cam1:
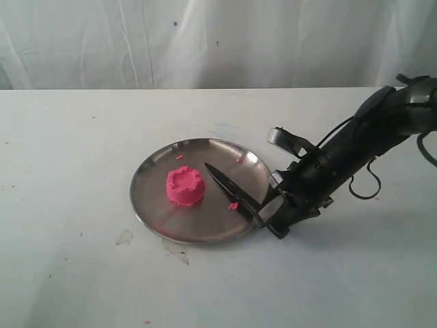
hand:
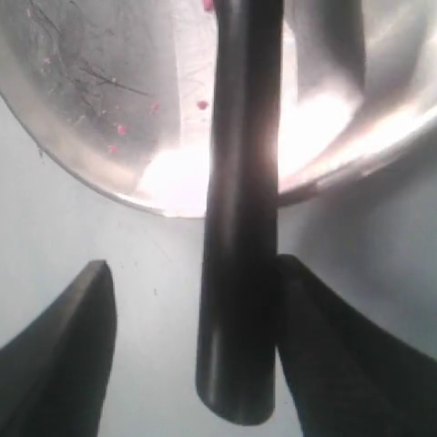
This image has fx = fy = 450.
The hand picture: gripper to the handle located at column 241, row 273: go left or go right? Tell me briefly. Right, no doubt.
